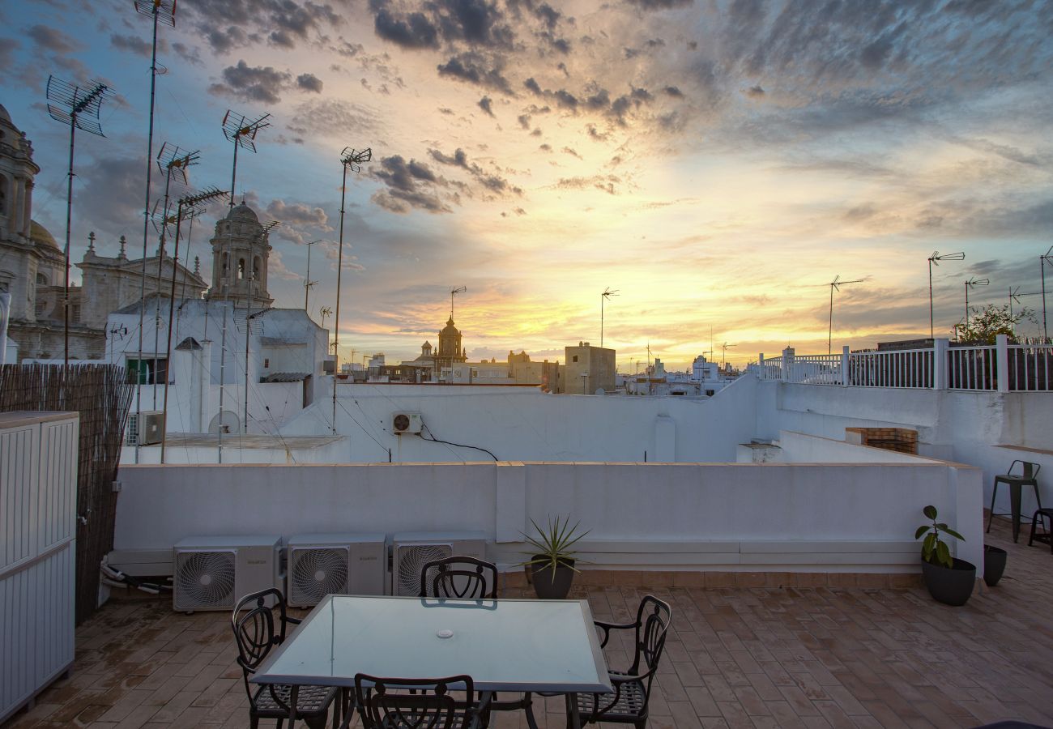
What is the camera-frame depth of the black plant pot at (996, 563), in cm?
470.7
